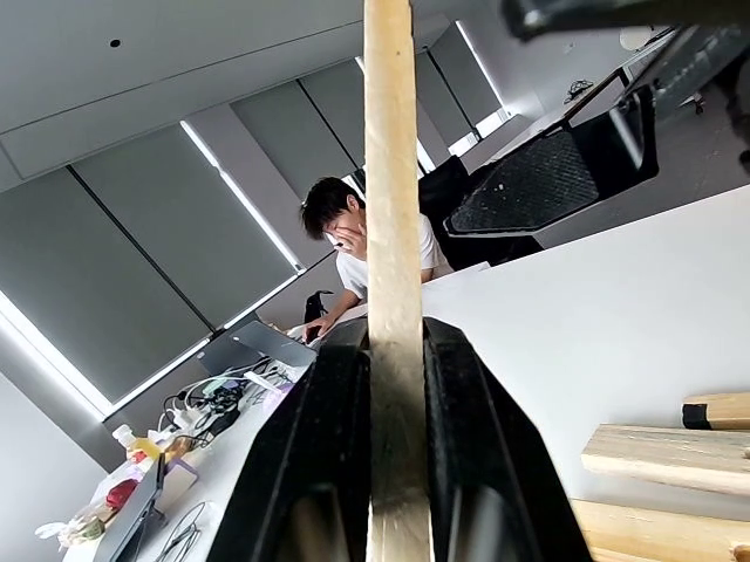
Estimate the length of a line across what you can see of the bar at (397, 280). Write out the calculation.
Real span ≈ 1.2 cm
Edge pixels: (370, 281), (421, 280)
Span in the image = √((421 - 370)² + (281 - 280)²) = 51 px
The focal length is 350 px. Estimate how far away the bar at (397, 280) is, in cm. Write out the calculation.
Depth = focal length × real span / span in the image = 350 × 1.2 / 51 = 8.2 cm
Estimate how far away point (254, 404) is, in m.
1.08
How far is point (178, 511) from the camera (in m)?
0.72
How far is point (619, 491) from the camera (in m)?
0.25
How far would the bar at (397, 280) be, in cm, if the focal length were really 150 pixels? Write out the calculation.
Depth = focal length × real span / span in the image = 150 × 1.2 / 51 = 3.5 cm
